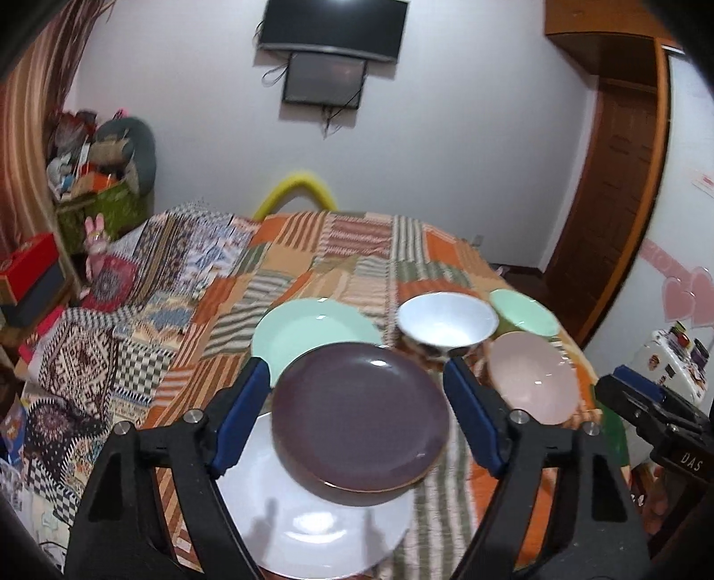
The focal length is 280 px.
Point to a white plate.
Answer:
(313, 527)

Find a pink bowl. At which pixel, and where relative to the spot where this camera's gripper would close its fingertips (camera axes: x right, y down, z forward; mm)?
[531, 377], offset (256, 96, 199)

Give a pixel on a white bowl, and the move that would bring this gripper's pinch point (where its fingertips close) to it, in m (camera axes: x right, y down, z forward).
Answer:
(446, 319), offset (0.142, 0.015, 0.288)

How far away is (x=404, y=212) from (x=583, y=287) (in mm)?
1512

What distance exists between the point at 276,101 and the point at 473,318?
4.554ft

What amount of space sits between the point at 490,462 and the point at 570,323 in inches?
89.96

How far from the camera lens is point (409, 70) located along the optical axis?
113.0cm

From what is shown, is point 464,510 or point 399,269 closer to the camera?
point 464,510

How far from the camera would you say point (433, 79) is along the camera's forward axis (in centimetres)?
117.3

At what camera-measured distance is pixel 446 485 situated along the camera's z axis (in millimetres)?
220

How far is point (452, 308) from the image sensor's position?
42.1cm

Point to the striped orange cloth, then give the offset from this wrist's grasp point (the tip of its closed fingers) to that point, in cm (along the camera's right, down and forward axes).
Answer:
(446, 491), offset (9.2, 17.5, 8.5)

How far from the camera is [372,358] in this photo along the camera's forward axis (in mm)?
329

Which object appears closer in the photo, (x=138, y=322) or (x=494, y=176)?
(x=138, y=322)

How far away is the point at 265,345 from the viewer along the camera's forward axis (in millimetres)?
350

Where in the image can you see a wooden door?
(612, 201)

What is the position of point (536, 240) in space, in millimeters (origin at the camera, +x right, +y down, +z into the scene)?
(1528, -411, 1971)

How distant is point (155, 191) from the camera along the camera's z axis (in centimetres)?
121.4

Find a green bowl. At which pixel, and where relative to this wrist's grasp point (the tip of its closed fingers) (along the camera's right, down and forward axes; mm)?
(525, 310), offset (317, 7, 320)

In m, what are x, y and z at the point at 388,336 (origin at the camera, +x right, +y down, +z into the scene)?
(0.046, 0.071, 0.405)

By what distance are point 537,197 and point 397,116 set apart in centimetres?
128.0

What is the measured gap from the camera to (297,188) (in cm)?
142.3

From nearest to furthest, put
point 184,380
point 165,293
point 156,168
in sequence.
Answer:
1. point 184,380
2. point 165,293
3. point 156,168
